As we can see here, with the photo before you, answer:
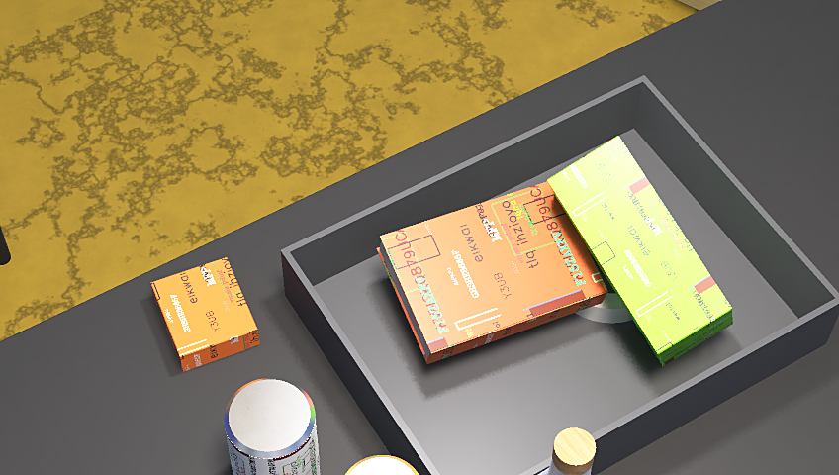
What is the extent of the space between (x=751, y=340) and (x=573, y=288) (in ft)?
0.58

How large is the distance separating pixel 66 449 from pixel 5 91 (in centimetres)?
144.0

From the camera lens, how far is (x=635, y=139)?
5.249 ft

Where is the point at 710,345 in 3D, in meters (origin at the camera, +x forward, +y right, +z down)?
(1.465, 0.266, 0.099)

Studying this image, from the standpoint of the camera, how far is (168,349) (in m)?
1.46

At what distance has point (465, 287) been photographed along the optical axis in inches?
55.92

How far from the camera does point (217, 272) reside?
1473mm

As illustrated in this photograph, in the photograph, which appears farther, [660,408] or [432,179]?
[432,179]

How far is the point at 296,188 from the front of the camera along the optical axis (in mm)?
2608

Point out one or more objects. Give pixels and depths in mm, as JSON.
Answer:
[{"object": "box", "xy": [205, 314], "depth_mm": 1448}, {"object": "can", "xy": [271, 429], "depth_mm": 1290}]

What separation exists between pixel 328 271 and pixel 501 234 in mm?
167

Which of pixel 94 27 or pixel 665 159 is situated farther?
pixel 94 27

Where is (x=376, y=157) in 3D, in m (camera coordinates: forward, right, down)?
(2.646, -0.071, -0.131)

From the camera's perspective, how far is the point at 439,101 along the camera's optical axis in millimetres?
2716

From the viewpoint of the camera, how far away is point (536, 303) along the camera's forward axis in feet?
4.67

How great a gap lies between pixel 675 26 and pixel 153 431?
69.7 cm

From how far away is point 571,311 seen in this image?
1.45 m

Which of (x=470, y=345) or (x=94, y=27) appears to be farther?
(x=94, y=27)
